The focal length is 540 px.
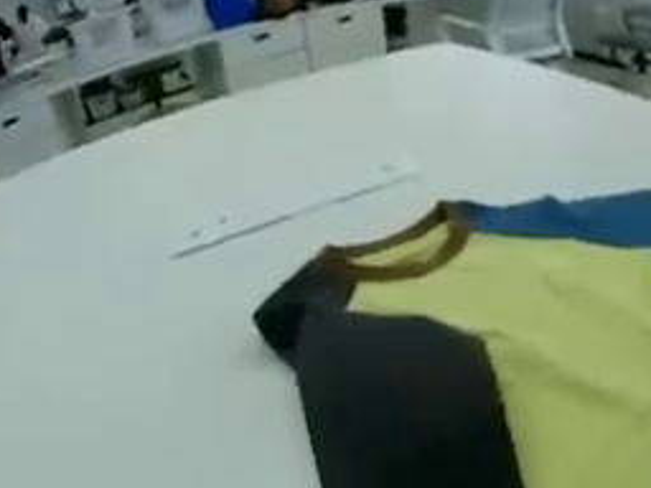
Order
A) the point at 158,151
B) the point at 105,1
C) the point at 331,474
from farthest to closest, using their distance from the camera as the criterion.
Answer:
the point at 105,1 → the point at 158,151 → the point at 331,474

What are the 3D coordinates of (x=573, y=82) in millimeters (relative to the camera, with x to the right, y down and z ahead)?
(432, -296, 854)

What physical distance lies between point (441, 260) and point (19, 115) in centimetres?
220.0

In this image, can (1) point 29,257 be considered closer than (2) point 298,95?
Yes

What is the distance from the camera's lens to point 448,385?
0.946 ft

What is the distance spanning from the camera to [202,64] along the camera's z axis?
2729 millimetres

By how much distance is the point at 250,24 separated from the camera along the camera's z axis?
2.296m

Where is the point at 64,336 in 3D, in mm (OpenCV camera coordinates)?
(-240, 80, 449)

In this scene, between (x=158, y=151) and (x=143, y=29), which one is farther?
(x=143, y=29)

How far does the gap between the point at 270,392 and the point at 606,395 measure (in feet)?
0.717

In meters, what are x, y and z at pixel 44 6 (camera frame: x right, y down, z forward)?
(-4.059, -3.561, 6.530)

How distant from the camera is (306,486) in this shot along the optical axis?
0.281 metres

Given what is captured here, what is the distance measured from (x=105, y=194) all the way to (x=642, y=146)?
731mm

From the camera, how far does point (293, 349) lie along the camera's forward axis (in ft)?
1.191

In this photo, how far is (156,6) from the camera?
220.7cm

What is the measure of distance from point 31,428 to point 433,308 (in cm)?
32.3

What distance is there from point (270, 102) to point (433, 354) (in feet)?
2.470

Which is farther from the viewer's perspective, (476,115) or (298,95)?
(298,95)

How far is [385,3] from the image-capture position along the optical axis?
2431 mm

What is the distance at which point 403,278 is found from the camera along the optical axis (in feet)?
1.404

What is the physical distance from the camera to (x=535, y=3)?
85.13 inches

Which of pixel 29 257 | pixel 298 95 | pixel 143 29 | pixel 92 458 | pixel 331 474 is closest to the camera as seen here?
pixel 331 474

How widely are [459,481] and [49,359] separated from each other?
1.185ft
